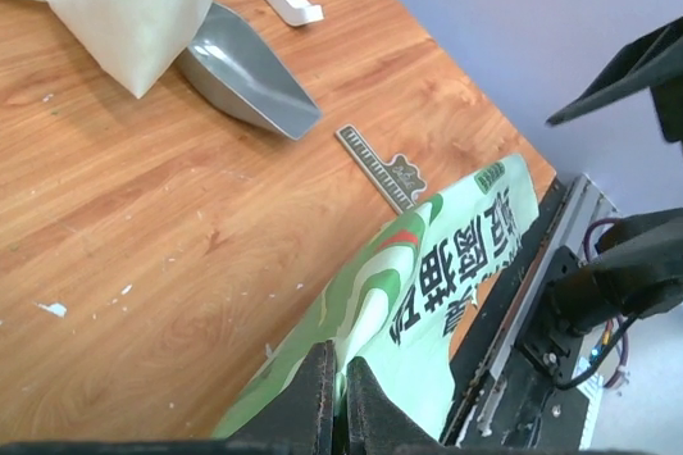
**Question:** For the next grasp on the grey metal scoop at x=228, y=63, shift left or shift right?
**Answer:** Left

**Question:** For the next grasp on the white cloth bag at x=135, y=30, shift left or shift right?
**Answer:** Left

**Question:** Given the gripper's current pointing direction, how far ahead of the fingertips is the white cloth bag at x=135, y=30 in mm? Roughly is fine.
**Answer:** 223 millimeters

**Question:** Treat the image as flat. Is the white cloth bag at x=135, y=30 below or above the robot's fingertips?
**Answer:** Above

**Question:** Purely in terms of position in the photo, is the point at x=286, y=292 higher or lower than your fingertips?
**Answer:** Higher

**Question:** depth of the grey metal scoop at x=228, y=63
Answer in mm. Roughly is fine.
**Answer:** 439 millimeters

